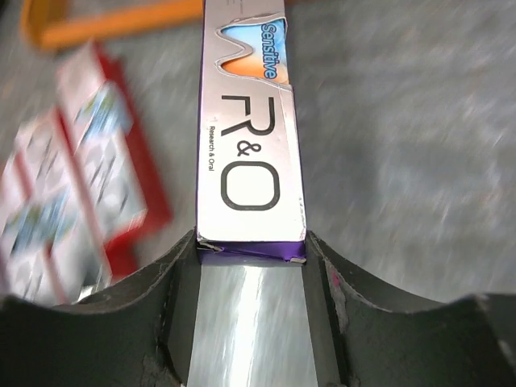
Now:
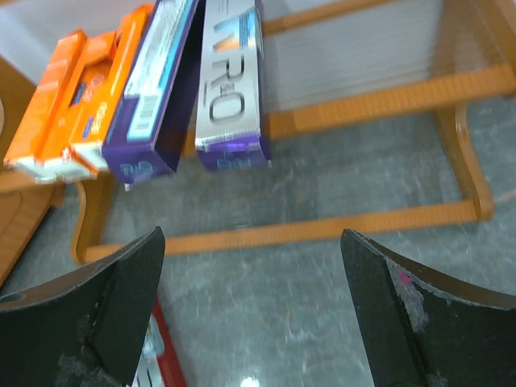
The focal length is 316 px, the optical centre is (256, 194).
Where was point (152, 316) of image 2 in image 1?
[119, 95]
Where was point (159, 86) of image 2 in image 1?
out of view
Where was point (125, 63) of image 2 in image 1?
out of view
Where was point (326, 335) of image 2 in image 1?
[329, 114]
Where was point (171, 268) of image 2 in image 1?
[145, 50]
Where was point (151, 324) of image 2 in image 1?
[116, 101]
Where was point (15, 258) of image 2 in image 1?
out of view
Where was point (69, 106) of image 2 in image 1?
out of view
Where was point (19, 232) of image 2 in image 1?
out of view
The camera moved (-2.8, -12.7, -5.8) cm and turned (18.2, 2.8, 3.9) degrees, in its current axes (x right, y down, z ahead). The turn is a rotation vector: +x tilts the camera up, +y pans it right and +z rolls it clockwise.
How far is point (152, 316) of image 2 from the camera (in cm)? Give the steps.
In image 1: (119, 95)
Lens distortion: small
With the camera's turn undone = (119, 95) rotated by (-18.2, -2.8, -3.9) degrees = (103, 207)
Shift in y = 207 - 316 = -109 px
Pixels from centre = 207 - 194 = 13 px
Depth = (focal length * move down - pixels from centre * move ahead) / shift = (316 * (-12.7) - 13 * (-5.8)) / (-109) = (-4013.2 - (-75.4)) / (-109) = -3937.8 / (-109) = 36.1 cm
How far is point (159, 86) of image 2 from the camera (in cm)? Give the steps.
In image 1: out of view, so can't triangulate
Depth ~ 24.9 cm
